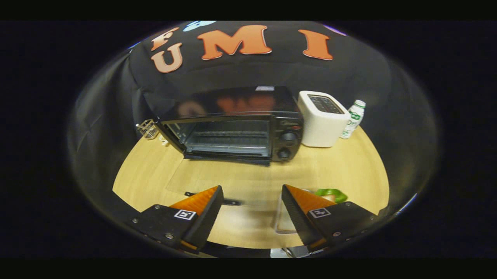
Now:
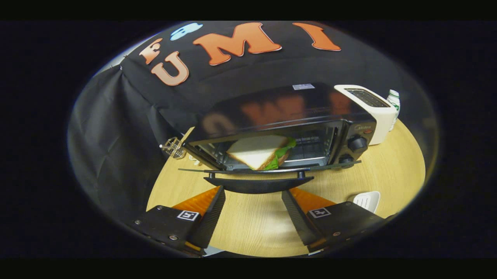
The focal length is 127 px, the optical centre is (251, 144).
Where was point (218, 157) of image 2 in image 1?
[181, 138]
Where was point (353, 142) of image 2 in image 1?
[282, 135]
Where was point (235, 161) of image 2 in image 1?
[195, 143]
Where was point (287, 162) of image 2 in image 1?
[236, 148]
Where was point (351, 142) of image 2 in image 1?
[281, 135]
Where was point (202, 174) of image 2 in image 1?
[167, 154]
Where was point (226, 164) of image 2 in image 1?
[186, 145]
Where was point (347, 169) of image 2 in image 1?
[288, 161]
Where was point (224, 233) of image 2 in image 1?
hidden
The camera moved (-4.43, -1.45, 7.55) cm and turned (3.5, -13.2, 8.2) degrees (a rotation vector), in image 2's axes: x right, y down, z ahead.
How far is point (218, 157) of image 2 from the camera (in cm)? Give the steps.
Same point in image 1: (181, 138)
Lens distortion: too large to triangulate
Depth by eye ≈ 34.9 cm
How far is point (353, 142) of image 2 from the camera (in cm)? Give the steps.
Same point in image 1: (282, 135)
Lens distortion: too large to triangulate
Depth by eye ≈ 15.0 cm
